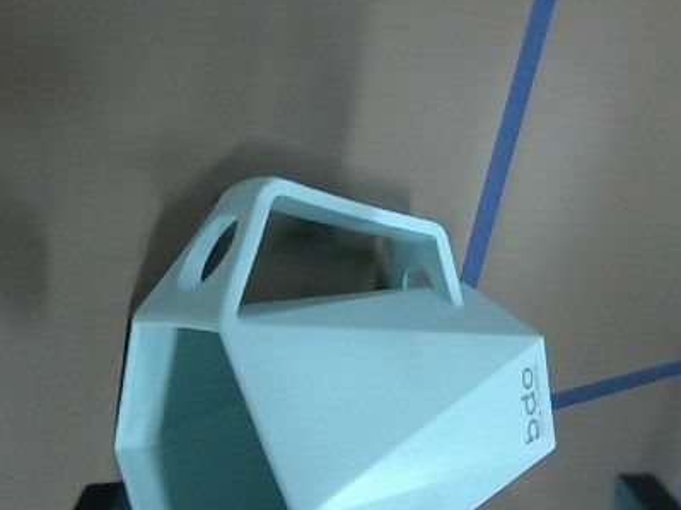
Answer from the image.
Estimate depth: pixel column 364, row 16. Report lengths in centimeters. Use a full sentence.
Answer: Seen from the camera, pixel column 364, row 16 lies at a depth of 21.4 cm.
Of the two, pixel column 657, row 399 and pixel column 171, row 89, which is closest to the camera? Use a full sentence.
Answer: Between pixel column 657, row 399 and pixel column 171, row 89, the one more in the foreground is pixel column 171, row 89.
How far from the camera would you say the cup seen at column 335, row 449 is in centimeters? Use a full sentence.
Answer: Measured from the camera, the cup seen at column 335, row 449 is 17.3 cm away.
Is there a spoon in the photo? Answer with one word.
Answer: No
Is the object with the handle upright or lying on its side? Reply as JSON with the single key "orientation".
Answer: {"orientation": "lying on its side"}
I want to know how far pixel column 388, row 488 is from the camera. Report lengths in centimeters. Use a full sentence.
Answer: Seen from the camera, pixel column 388, row 488 lies at a depth of 18.0 cm.
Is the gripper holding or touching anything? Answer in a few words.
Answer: No, nothing
